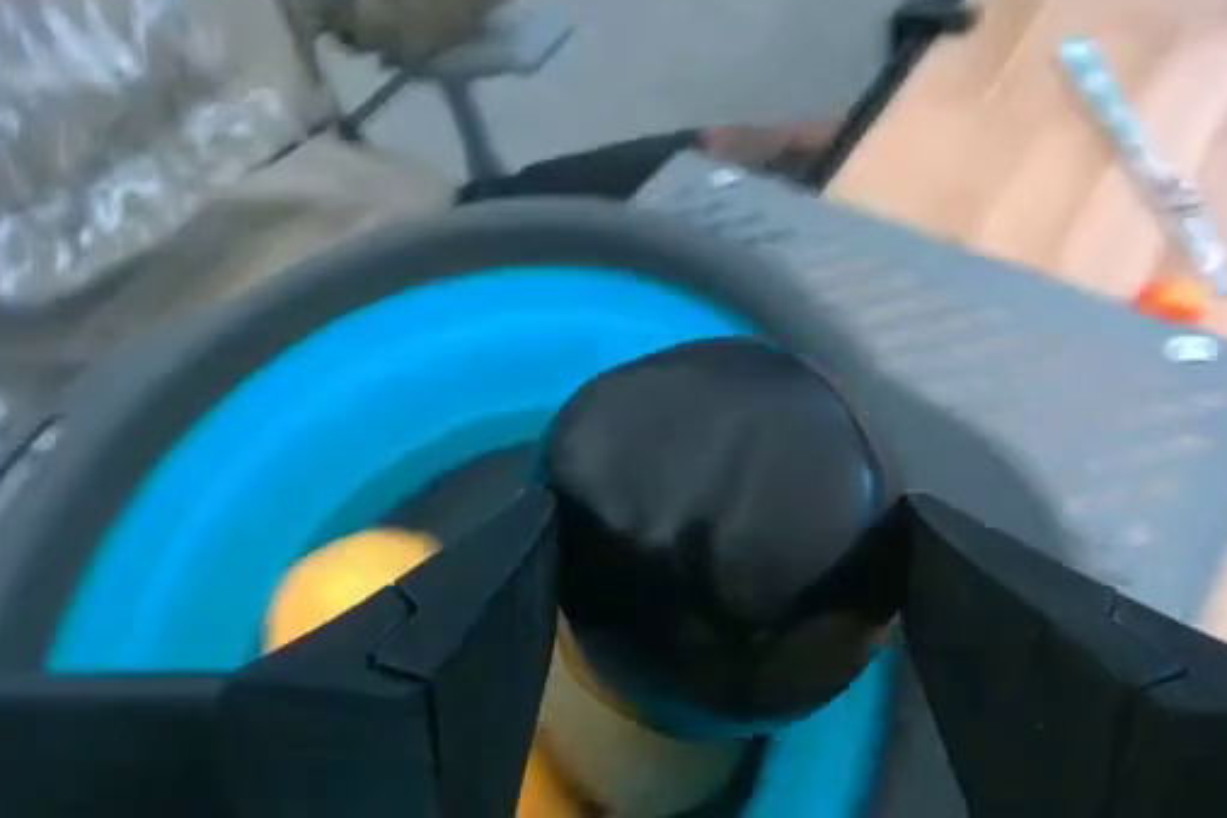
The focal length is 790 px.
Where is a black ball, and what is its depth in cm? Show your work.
Position in the image: (710, 463)
Edges: (684, 347), (761, 729)
Size in the image = sqrt((761 - 684)^2 + (729 - 347)^2) = 390 px
True size: about 5.3 cm
Distance = focal length * true size / size in the image = 790 * 5.3 / 390 = 10.7 cm
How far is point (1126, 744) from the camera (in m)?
0.059
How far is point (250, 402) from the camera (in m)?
0.196
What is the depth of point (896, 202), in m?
0.497
